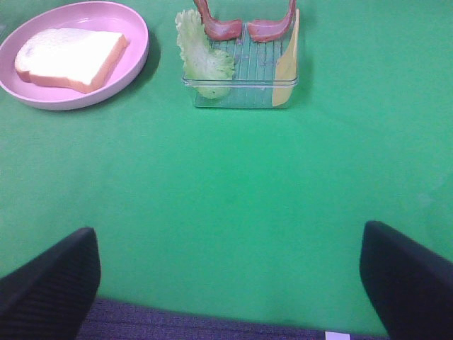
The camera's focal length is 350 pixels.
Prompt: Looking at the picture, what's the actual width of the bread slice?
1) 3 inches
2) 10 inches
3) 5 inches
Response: 3

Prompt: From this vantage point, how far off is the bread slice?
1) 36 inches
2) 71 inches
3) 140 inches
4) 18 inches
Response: 4

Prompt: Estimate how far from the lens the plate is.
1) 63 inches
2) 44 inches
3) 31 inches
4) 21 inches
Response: 4

